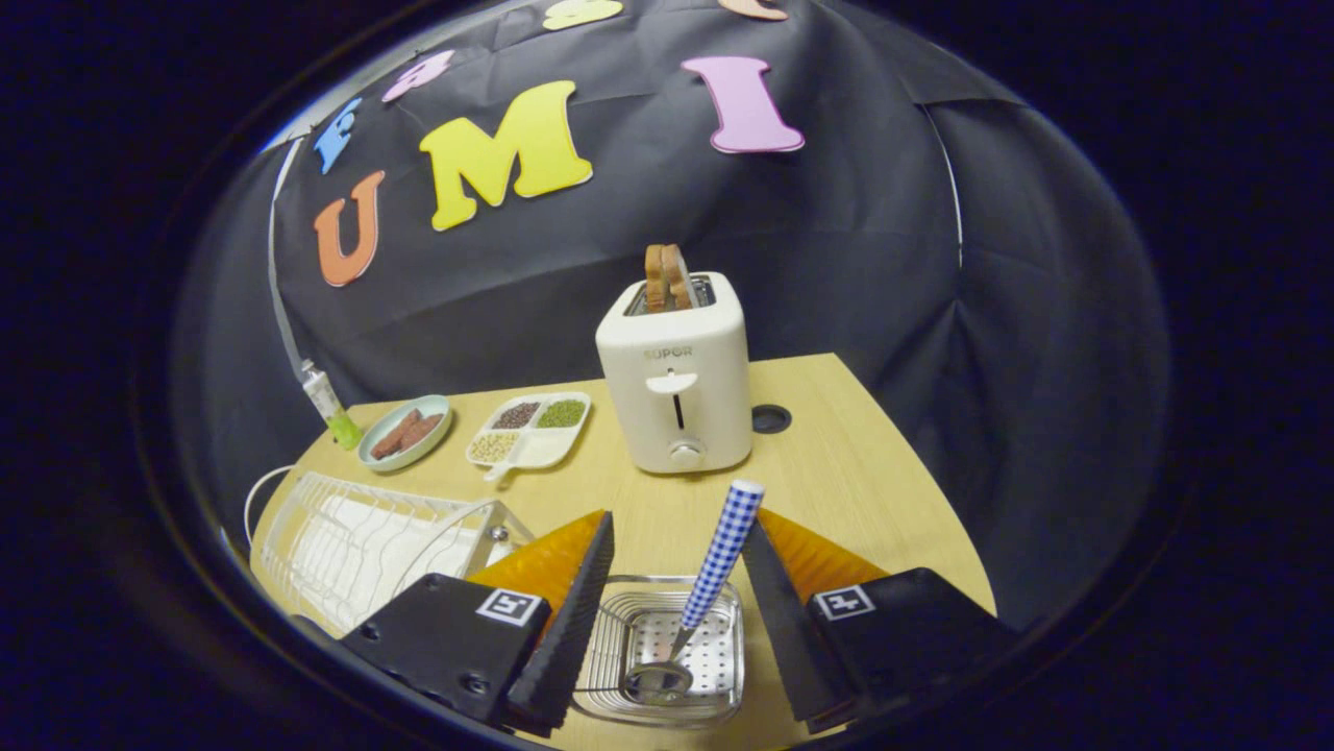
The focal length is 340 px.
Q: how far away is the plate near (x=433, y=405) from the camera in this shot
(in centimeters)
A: Approximately 50 centimeters
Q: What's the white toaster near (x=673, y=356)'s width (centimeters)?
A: Approximately 11 centimeters
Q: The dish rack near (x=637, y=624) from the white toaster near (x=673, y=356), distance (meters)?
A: Approximately 0.22 meters
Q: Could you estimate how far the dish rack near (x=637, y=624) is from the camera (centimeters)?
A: Approximately 16 centimeters
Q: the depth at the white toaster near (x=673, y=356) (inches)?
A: Approximately 9 inches
